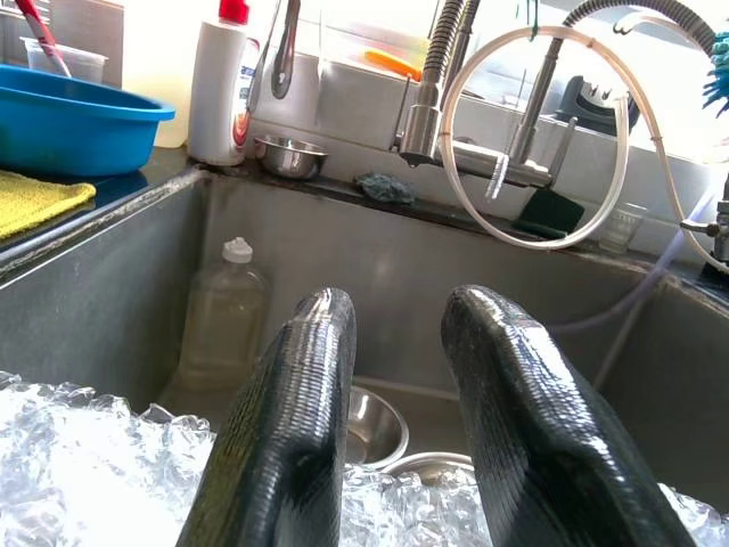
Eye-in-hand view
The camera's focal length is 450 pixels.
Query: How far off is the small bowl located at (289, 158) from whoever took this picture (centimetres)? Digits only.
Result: 48.8
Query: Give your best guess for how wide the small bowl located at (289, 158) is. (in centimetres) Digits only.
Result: 7.4
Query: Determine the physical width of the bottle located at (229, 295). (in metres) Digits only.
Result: 0.079
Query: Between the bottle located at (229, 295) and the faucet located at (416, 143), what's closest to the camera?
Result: faucet
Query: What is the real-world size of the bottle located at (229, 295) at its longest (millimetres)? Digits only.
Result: 170
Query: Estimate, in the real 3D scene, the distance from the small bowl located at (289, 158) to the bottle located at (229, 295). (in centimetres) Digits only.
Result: 15.9
